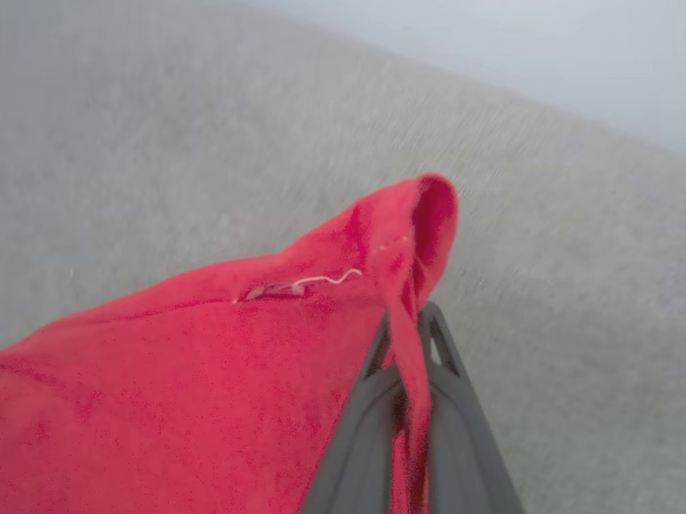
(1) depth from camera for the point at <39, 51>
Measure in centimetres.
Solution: 32.8 centimetres
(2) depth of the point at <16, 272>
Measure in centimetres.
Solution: 24.5 centimetres
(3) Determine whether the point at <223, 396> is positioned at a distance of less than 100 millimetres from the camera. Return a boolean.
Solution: false
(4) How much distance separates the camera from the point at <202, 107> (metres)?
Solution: 0.270 metres
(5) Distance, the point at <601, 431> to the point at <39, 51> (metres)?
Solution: 0.448 metres
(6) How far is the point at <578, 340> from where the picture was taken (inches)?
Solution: 6.6 inches
